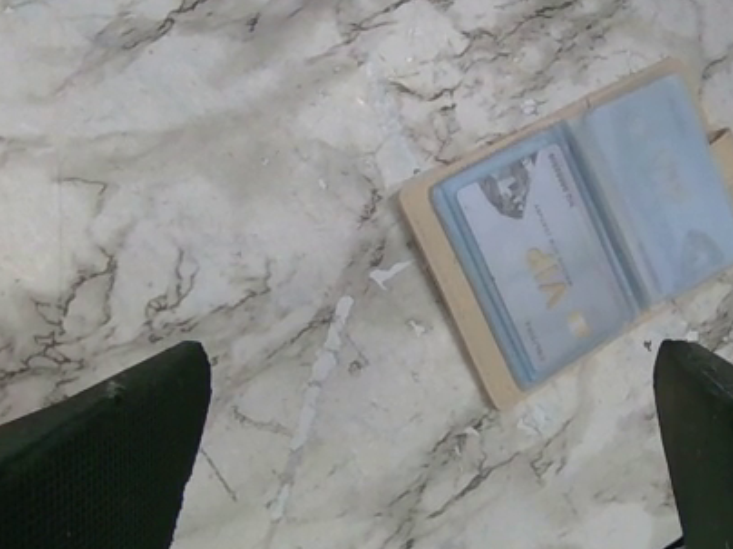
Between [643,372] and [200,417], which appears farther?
[643,372]

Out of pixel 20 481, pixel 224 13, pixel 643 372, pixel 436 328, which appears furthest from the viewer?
pixel 643 372

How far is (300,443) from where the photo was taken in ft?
1.03

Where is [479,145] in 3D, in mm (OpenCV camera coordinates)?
(49, -55, 334)

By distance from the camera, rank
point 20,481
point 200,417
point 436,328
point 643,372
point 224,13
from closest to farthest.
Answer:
1. point 20,481
2. point 200,417
3. point 224,13
4. point 436,328
5. point 643,372

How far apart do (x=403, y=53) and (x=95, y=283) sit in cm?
14.9

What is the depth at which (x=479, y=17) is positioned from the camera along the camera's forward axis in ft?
1.09

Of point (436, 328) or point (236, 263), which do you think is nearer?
point (236, 263)

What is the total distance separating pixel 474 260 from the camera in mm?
324

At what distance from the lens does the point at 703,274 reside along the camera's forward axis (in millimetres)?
347

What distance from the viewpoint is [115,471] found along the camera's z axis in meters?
0.11

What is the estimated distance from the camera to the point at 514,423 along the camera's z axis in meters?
0.34

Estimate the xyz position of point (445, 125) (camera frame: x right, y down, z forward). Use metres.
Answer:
(0.034, -0.063, 0.330)

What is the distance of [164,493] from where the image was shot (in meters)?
0.13

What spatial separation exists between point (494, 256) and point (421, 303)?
36 mm

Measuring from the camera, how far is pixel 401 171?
1.067 ft

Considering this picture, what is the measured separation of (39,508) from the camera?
9.5 cm

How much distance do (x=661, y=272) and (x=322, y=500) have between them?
0.18 m

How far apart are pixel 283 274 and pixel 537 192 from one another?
111mm

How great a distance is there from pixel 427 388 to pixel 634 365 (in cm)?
10.2

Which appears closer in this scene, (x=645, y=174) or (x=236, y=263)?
(x=236, y=263)

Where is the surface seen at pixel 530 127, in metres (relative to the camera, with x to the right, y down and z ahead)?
(0.072, -0.064, 0.335)

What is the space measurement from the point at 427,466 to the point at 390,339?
0.182 feet
